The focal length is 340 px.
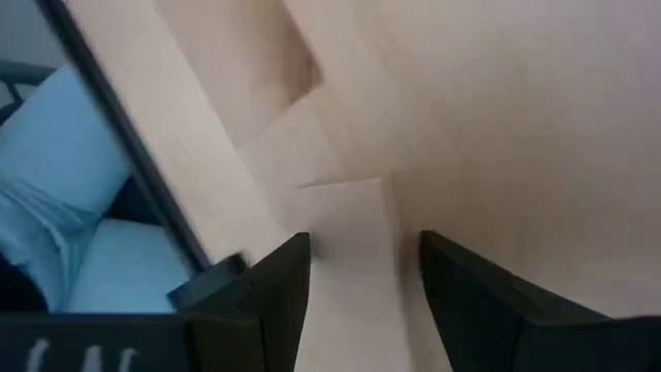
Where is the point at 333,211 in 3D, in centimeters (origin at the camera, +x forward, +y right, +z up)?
(11.8, 0.1, -0.8)

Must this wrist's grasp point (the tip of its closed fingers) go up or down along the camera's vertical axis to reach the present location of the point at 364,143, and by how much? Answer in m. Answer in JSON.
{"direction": "up", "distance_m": 0.033}

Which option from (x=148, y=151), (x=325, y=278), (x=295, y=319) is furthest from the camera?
(x=148, y=151)

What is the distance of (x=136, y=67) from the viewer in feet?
0.47

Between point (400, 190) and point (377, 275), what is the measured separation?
0.03 meters

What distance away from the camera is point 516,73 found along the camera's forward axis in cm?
8.6

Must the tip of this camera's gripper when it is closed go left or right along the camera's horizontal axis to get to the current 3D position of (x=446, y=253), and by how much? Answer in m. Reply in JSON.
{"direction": "right", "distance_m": 0.020}

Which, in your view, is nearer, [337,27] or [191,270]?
[337,27]

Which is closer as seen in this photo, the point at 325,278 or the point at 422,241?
the point at 422,241

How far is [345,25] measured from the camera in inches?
3.99

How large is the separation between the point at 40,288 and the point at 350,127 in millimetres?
574

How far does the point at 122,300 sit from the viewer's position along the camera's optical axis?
490 mm

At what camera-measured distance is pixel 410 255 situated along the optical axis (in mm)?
110

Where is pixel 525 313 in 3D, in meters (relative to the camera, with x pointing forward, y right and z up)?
(0.057, 0.034, -0.022)

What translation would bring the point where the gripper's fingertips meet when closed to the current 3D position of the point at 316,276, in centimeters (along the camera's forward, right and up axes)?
(1.8, -1.6, -1.5)

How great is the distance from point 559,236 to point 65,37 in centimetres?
21.9

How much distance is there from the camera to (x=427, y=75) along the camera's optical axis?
95mm

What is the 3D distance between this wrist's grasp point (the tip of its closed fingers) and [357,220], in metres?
0.009

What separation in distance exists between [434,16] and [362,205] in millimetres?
60

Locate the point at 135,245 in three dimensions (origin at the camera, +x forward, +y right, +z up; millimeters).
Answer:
(514, -302, -88)

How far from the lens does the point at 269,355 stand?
0.06 m

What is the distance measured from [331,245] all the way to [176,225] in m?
0.08

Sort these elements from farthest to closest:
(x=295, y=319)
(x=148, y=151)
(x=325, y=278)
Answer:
1. (x=148, y=151)
2. (x=325, y=278)
3. (x=295, y=319)

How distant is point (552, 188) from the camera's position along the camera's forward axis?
3.49 inches

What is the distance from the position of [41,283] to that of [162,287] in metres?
0.17

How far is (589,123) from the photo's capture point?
0.268 ft

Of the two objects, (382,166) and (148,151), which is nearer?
(382,166)
